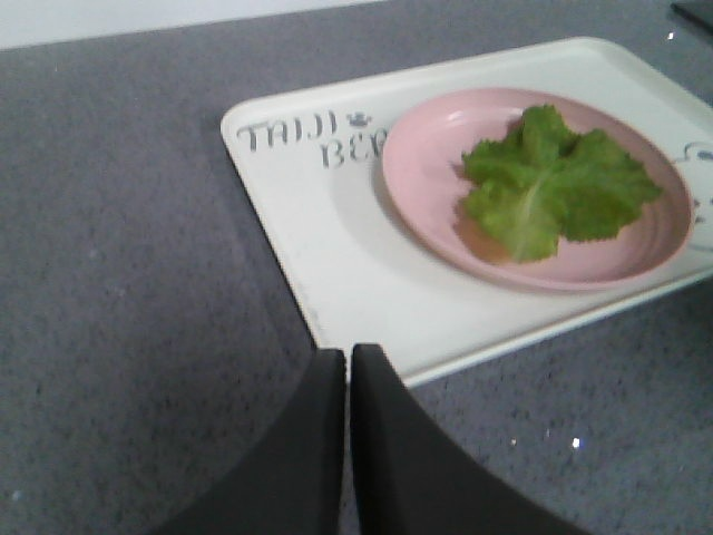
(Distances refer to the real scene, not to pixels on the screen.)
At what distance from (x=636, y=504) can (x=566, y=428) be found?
0.139 feet

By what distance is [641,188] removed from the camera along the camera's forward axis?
0.368 metres

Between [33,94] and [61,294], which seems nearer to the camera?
[61,294]

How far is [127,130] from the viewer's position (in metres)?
0.421

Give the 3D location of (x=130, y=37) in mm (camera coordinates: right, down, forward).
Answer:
(-200, -191, 517)

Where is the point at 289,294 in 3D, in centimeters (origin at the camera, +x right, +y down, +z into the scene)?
(-3.3, 3.1, 32.5)

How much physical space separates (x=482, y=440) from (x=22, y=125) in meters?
0.392

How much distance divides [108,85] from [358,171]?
230mm

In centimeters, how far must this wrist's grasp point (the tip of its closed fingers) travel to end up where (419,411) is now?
3.4

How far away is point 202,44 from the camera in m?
0.514

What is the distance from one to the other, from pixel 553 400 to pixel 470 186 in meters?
0.155

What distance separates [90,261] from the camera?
334mm

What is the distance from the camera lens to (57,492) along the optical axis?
0.245m

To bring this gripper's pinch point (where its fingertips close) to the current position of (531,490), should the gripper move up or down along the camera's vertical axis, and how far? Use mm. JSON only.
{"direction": "down", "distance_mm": 84}

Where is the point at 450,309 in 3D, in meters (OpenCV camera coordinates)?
(0.061, 0.039, 0.318)

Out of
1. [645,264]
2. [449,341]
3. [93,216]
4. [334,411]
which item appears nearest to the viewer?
[334,411]

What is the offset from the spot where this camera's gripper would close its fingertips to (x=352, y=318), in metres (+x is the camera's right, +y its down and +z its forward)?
(0.004, 0.013, 0.191)

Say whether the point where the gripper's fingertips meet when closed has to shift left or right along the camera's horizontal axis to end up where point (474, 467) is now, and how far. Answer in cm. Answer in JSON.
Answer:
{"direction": "right", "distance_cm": 1.7}

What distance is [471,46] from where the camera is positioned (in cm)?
53.6

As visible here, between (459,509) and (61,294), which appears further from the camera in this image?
(61,294)

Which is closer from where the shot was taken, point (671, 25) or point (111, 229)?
point (111, 229)

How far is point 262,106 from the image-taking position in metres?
0.437

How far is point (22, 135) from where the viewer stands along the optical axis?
41.1cm

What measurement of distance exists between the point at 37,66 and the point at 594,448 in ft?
1.653

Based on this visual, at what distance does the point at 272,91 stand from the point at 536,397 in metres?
0.318

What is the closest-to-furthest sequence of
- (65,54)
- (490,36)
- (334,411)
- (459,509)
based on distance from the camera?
(459,509) → (334,411) → (65,54) → (490,36)

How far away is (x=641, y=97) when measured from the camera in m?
0.484
